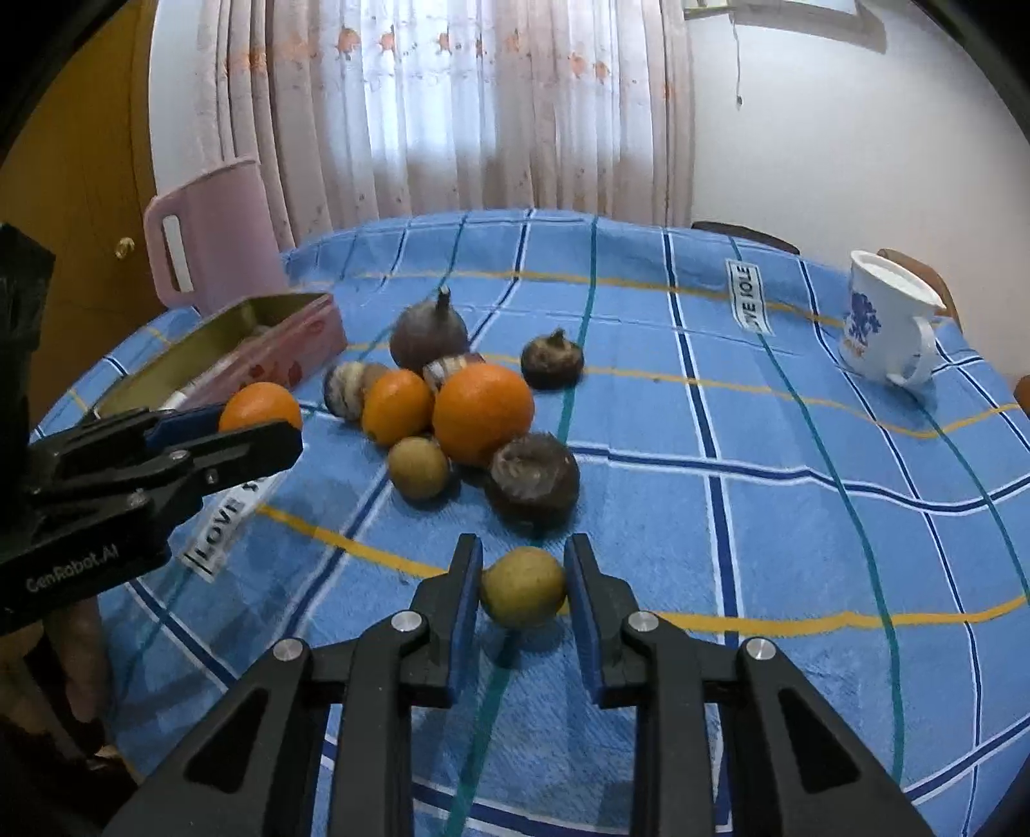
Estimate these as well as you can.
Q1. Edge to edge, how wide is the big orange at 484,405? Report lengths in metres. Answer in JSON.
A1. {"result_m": 0.045}

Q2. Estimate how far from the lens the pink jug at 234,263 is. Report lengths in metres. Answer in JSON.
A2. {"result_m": 0.364}

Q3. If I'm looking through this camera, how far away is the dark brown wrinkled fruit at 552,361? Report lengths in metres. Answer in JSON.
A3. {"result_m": 0.224}

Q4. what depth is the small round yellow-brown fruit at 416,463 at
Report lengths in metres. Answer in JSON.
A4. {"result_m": 0.159}

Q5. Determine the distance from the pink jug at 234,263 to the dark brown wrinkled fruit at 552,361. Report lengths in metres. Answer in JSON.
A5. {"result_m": 0.443}

